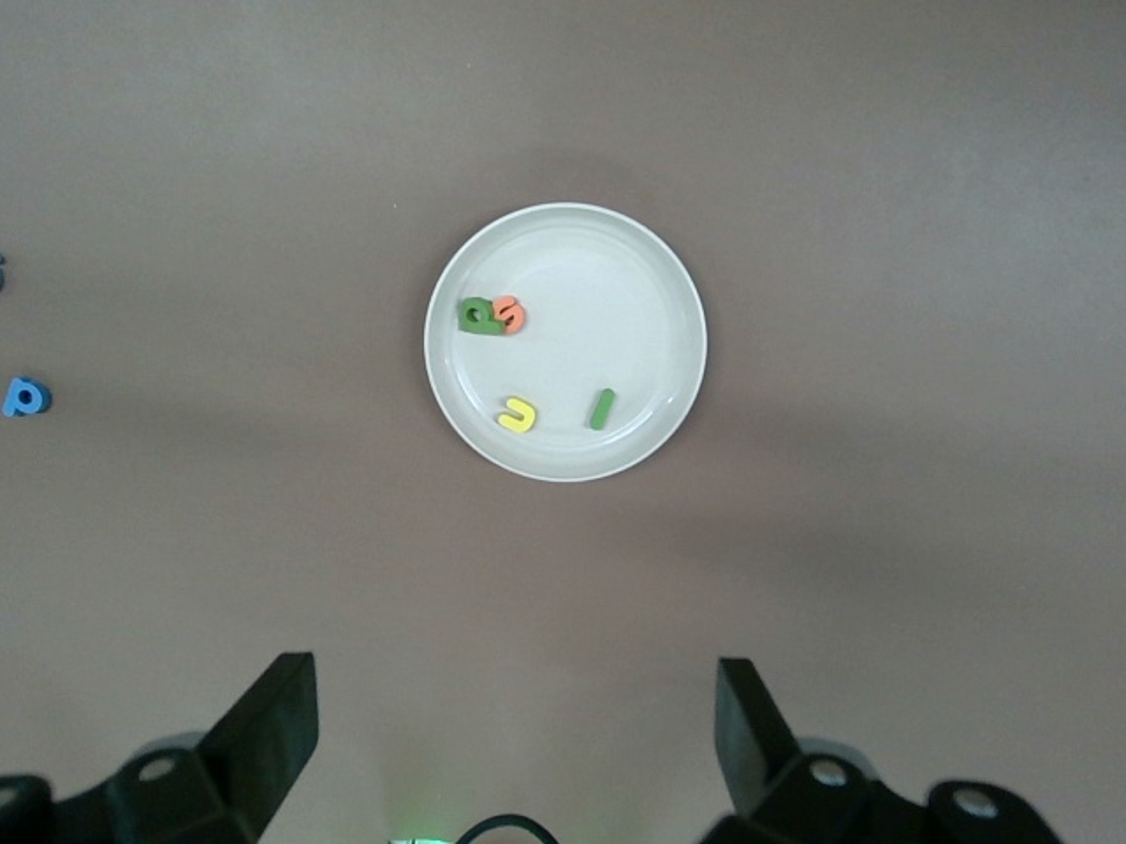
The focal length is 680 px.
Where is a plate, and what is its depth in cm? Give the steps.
Pixel: (607, 298)
Edges: (424, 342), (706, 342)
Size in the image = 706 − 424 = 282 px
Actual size ≈ 20.0 cm
Distance from the camera = focal length × actual size / size in the image = 680 × 20.0 / 282 = 48.2 cm
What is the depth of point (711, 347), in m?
0.50
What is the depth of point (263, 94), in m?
0.46
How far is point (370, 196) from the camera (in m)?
0.47
